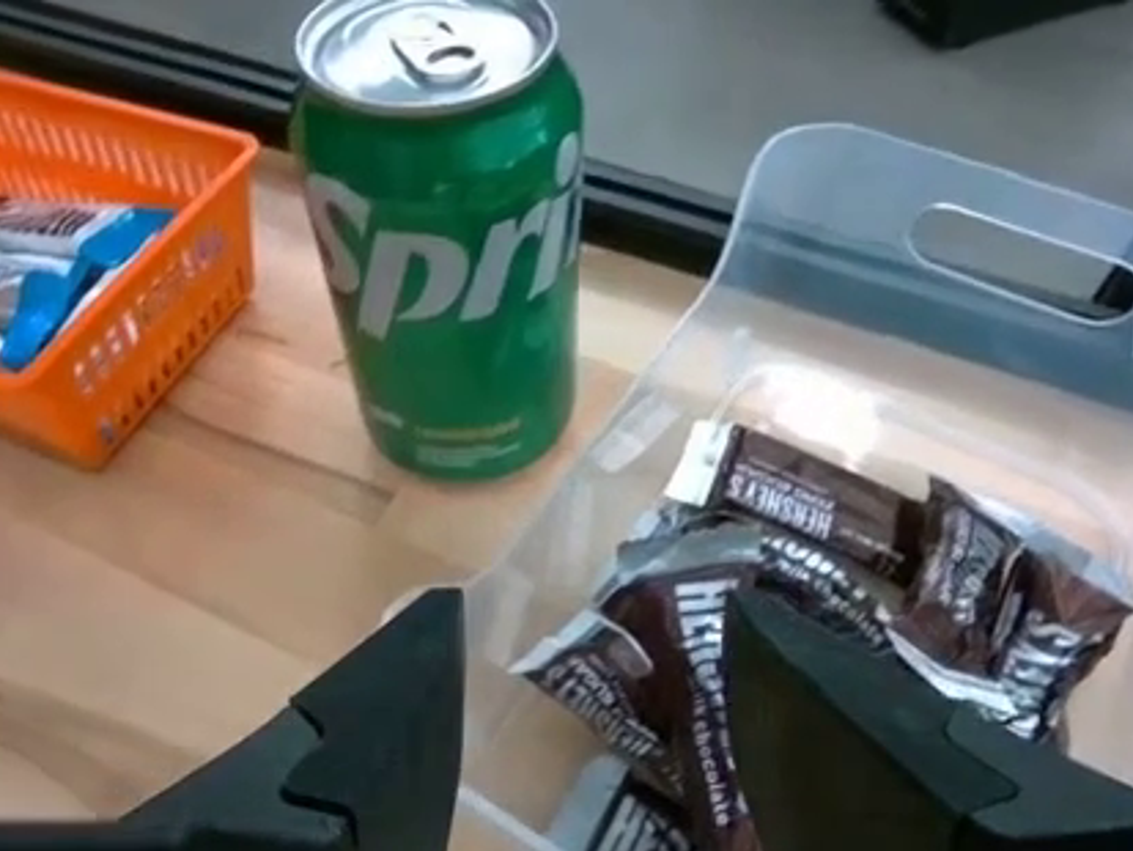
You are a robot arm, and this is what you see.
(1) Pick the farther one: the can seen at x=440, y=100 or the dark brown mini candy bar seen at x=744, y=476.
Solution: The dark brown mini candy bar is deeper.
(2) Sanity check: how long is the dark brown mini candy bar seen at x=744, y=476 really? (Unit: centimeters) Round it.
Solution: 7 centimeters or so.
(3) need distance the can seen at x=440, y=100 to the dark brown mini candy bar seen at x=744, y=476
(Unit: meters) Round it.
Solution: I'd say 0.13 meters.
